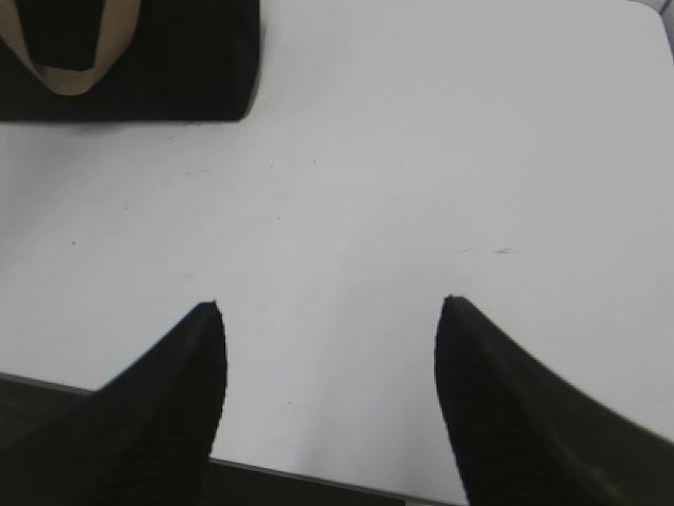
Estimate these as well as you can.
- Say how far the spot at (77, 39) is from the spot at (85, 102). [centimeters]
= 5.1
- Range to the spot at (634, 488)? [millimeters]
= 56
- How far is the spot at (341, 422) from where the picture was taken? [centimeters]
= 32.0
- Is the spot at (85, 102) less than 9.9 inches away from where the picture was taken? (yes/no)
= no
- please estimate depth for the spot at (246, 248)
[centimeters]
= 38.6
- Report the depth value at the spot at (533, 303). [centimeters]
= 37.1
